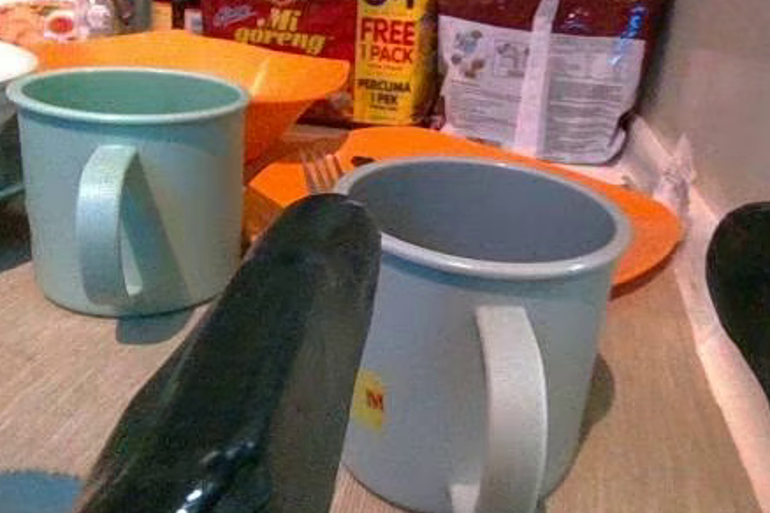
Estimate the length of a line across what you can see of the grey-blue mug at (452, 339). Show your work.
Actual size ~ 10.6 cm
Opposite edges: (410, 511), (496, 161)
Apparent size = sqrt((496 - 410)**2 + (511 - 161)**2) = 360 px
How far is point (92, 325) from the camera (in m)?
0.242
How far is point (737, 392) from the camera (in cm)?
24.3
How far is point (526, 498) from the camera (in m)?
0.151
